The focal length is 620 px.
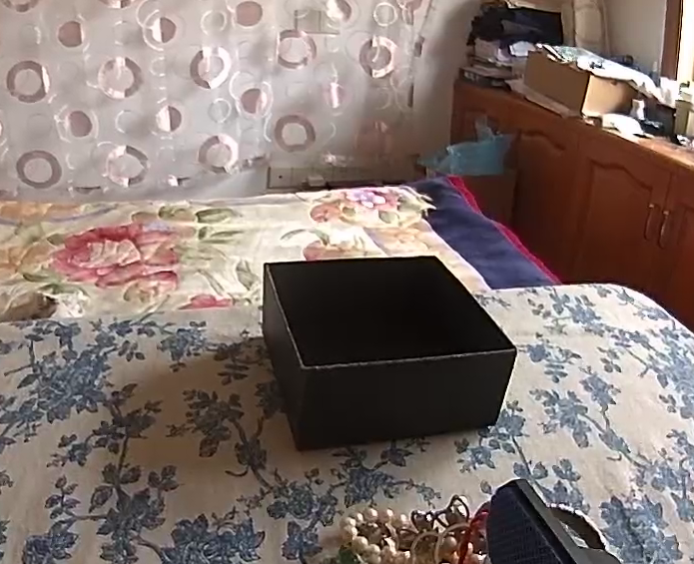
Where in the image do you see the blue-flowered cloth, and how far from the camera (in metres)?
(144, 537), 0.265 metres

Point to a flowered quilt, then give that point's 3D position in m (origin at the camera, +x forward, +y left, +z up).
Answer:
(144, 248), at (1.244, 0.424, 0.074)

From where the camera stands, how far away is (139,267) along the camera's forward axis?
1168 millimetres

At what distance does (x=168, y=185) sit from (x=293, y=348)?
6.502ft

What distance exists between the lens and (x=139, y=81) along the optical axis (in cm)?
197.0

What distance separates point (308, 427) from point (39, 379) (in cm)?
18.5

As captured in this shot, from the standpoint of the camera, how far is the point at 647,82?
5.724 ft

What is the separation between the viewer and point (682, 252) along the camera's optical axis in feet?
4.717

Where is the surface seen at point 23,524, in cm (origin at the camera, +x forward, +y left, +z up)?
(25.7, 15.8, -12.1)

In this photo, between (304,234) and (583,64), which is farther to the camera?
(583,64)

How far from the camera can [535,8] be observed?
2105 millimetres

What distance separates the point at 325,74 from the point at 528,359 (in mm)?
1930

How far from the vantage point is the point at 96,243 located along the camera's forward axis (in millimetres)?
1247

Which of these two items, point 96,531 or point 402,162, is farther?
point 402,162

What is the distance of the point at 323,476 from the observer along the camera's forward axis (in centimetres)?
31.8

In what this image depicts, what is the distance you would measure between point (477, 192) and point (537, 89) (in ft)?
1.383

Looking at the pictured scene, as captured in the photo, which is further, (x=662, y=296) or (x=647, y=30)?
(x=647, y=30)

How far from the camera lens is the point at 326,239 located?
136.3 centimetres

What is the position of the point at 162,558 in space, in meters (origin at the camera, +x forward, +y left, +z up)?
(0.256, 0.083, -0.129)
